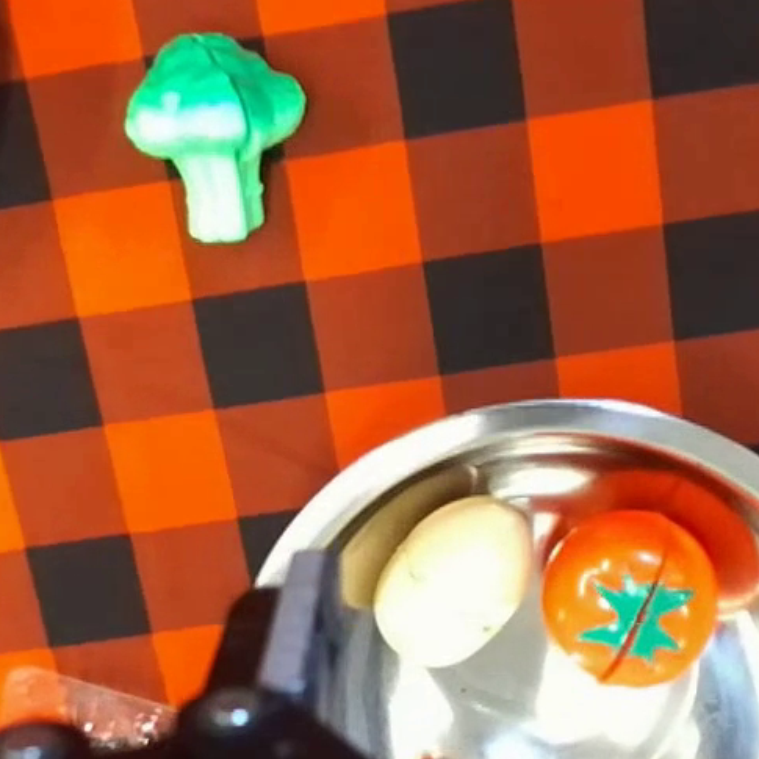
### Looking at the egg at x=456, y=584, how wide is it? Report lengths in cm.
The egg at x=456, y=584: about 4.5cm.

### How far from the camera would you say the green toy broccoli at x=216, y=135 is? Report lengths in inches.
The depth is 13.0in.

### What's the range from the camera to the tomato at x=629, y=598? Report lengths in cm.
Approximately 36.9cm.

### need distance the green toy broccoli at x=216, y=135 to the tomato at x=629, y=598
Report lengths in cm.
Best guess: 19.0cm.

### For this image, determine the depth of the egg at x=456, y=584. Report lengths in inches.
14.9in or so.

